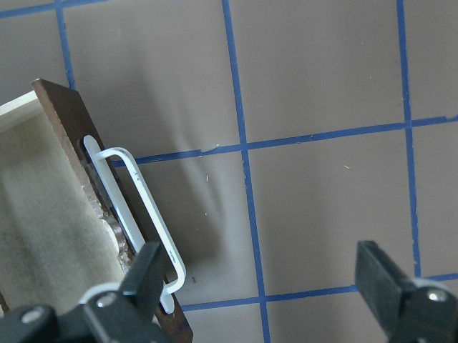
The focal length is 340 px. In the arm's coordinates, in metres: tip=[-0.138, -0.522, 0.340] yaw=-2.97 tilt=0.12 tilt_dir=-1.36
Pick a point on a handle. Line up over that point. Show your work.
Handle: at (97, 155)
Spot straight below the gripper: (249, 177)
Offset right in the picture ≈ -0.154 m
Offset up in the picture ≈ 0.040 m
Picture right, in the arm's axes = (cos(yaw), sin(yaw)) = (cos(-2.97), sin(-2.97)) = (-0.985, -0.171)
Picture up, in the arm's axes = (-sin(yaw), cos(yaw)) = (0.171, -0.985)
Move = offset right × picture right + offset up × picture up = -0.154 × (-0.985, -0.171) + 0.040 × (0.171, -0.985) = (0.159, -0.013) m
New position = tip + move = (-0.138, -0.522) + (0.159, -0.013) = (0.021, -0.535) m
Distance to move = √(0.159² + (-0.013)²) = 0.160 m
Lined up to begin with (within 0.02 m)? 0.160 ≥ 0.02, so no
